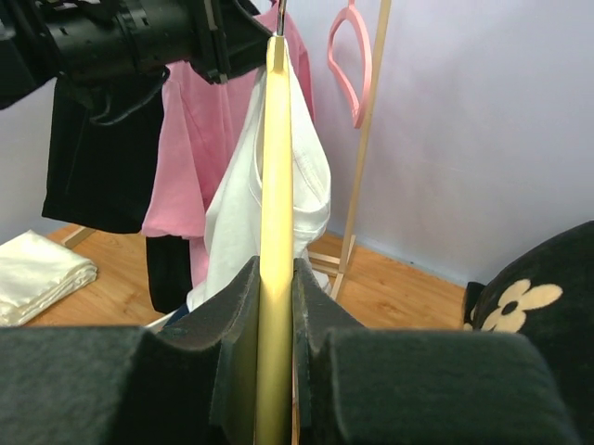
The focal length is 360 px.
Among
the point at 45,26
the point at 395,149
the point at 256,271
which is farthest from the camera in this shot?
the point at 395,149

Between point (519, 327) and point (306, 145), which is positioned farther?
point (519, 327)

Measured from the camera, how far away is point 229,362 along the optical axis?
0.212 feet

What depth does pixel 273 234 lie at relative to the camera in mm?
126

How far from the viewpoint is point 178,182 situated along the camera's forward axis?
44.0 cm

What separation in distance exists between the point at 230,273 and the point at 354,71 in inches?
24.59

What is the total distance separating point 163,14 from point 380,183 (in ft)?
1.982

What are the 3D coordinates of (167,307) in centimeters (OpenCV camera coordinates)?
(-22.1, 15.2, 62.7)

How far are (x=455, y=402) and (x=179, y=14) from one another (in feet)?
1.114

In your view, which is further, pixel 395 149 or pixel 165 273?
pixel 395 149

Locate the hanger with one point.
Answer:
(277, 185)

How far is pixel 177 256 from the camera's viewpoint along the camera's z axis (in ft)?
1.898

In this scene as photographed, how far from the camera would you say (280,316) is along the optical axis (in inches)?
4.49

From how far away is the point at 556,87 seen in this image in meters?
0.566

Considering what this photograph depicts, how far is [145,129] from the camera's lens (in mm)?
466

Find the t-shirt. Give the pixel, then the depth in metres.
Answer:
(314, 177), 0.175 metres

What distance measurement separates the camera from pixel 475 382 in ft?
0.102

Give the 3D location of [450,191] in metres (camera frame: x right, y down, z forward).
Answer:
(0.317, -0.058, 0.730)

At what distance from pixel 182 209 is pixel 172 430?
1.405 feet
